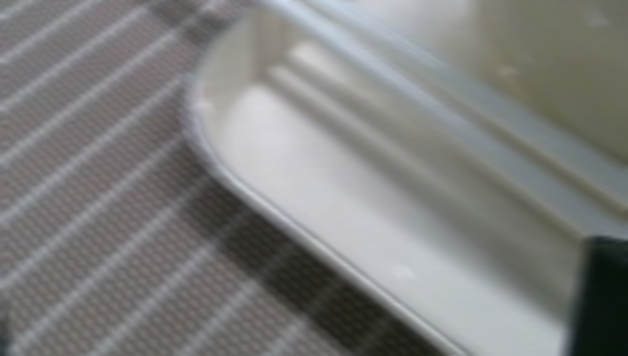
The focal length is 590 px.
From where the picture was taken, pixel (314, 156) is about 14 cm away.
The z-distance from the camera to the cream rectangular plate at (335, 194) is 14 cm.
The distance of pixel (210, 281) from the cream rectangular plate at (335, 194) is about 3 cm.
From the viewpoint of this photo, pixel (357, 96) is 15 cm away.
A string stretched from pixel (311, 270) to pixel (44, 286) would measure 6 cm.
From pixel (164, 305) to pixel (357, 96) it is 7 cm.
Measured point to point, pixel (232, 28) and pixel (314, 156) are 3 cm apart.
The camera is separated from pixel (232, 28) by 14 cm.
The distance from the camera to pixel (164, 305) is 12 cm.
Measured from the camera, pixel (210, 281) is 12 cm away.
